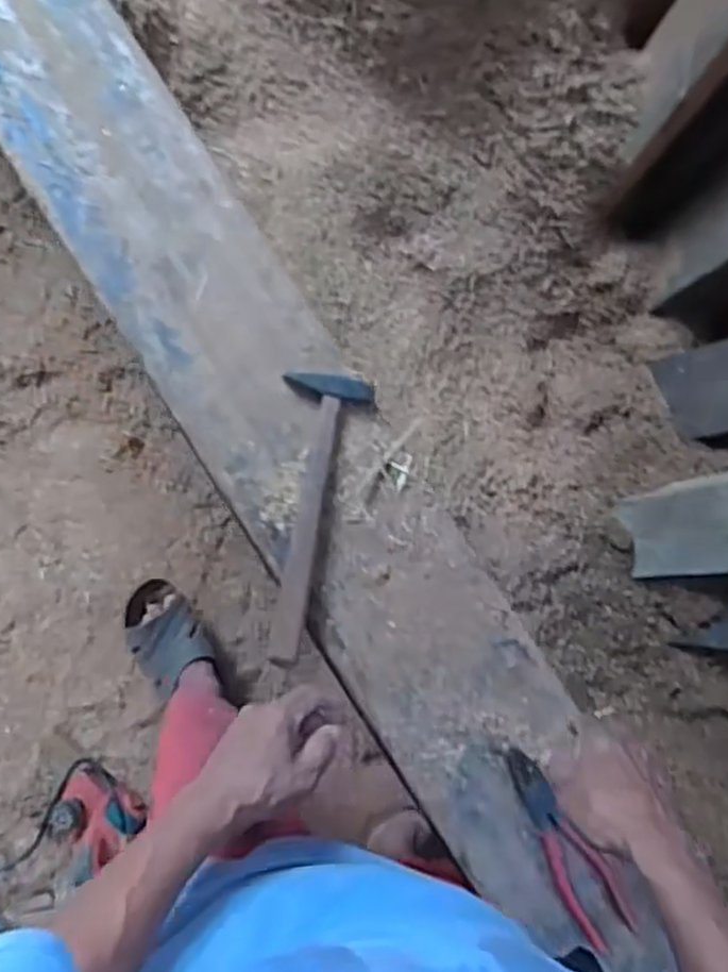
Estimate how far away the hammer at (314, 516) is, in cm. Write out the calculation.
Edge pixels: (305, 371), (289, 667)
Physical size across the line of sight ≈ 27.9 cm
Apparent size = √((305 - 289)² + (667 - 371)²) = 296 px
Focal length ≈ 790 px
Distance = focal length · physical size / apparent size = 790 · 27.9 / 296 = 74.5 cm
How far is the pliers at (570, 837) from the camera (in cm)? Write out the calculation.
Edge pixels: (505, 765), (607, 944)
Physical size across the line of sight ≈ 19.0 cm
Apparent size = √((607 - 505)² + (944 - 765)²) = 206 px
Distance = focal length · physical size / apparent size = 790 · 19.0 / 206 = 72.9 cm
